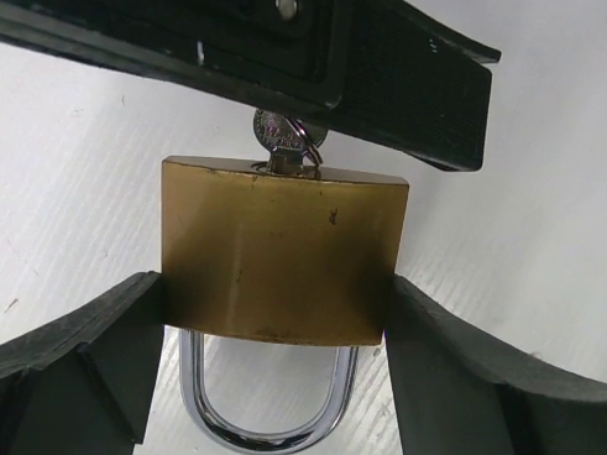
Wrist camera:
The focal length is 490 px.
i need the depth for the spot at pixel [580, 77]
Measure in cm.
22.0 cm
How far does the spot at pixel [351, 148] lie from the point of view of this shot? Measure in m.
0.219 m
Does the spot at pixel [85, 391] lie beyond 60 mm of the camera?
Yep
